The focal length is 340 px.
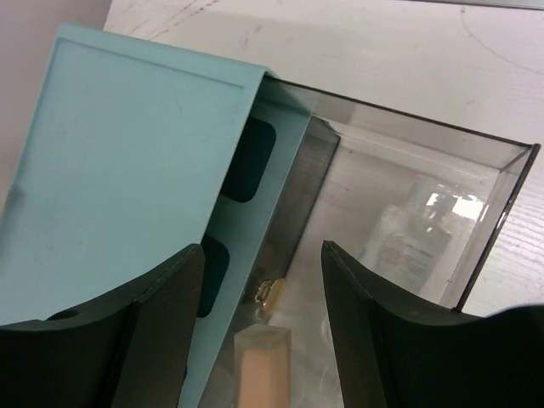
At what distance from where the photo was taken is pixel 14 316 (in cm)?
29.9

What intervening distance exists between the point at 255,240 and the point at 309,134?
9.6 centimetres

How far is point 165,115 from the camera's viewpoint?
229mm

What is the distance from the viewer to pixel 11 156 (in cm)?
55.2

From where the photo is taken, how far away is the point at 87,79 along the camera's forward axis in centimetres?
27.3

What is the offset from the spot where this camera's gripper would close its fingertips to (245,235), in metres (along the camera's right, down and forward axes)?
(-0.018, 0.004, 0.130)

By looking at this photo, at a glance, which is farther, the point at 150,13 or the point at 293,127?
the point at 150,13

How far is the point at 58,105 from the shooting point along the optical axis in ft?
0.95

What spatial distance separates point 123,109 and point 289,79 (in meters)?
0.19

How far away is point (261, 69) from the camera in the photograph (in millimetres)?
194

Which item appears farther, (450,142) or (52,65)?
(52,65)

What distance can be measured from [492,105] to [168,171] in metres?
0.27

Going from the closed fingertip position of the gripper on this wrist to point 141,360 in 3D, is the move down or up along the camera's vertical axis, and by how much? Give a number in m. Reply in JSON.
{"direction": "down", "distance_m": 0.018}

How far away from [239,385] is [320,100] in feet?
0.66

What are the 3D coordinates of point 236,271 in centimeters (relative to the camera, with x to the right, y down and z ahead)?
(-3.1, 5.4, 28.0)

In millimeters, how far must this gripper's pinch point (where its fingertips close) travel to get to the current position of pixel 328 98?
99

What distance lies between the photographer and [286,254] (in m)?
0.34

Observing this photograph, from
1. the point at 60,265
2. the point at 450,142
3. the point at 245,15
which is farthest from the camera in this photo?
the point at 245,15

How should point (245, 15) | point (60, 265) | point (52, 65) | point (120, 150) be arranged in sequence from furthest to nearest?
point (245, 15), point (52, 65), point (60, 265), point (120, 150)

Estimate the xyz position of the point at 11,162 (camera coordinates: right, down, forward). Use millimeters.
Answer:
(-439, -73, 555)

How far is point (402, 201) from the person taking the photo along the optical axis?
0.31 m

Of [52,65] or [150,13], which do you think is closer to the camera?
[52,65]

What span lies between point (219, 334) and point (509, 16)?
363 mm

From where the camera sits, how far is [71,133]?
278 millimetres

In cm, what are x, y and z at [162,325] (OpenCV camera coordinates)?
(-3.1, 3.4, 9.5)

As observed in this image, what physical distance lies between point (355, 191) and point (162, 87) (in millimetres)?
196

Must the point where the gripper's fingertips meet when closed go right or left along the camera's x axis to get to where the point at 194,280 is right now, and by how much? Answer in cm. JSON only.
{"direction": "left", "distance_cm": 2.6}
